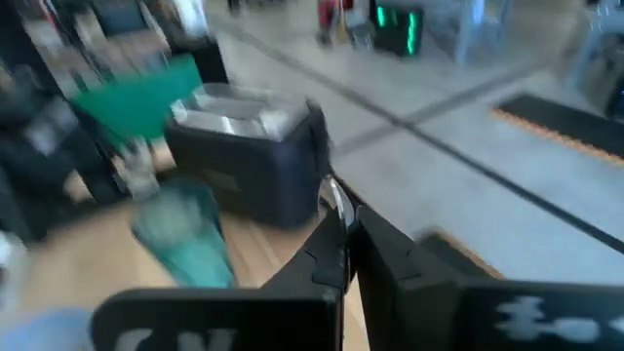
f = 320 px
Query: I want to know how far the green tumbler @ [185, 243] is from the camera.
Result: About 32.1 centimeters
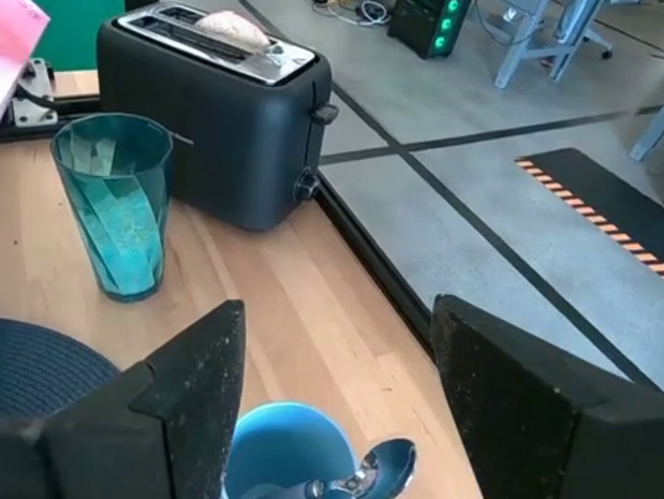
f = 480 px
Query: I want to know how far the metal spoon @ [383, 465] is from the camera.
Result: About 24.0 centimeters
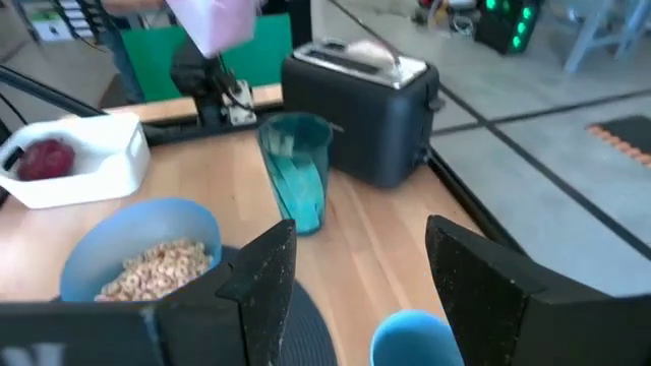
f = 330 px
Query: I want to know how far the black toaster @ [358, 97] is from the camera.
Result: About 45.3 centimeters
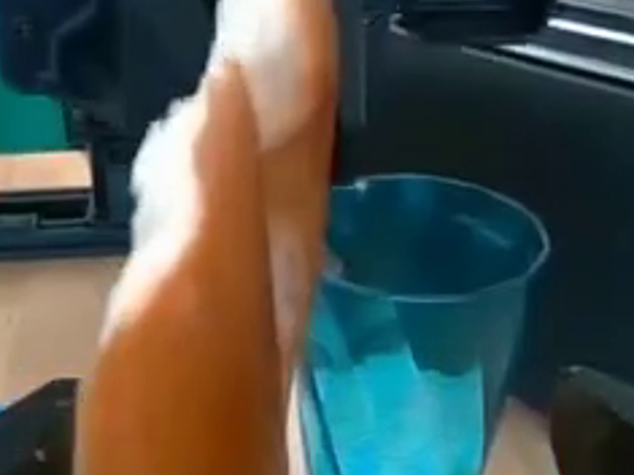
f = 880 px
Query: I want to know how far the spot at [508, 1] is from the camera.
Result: About 22.9 centimeters
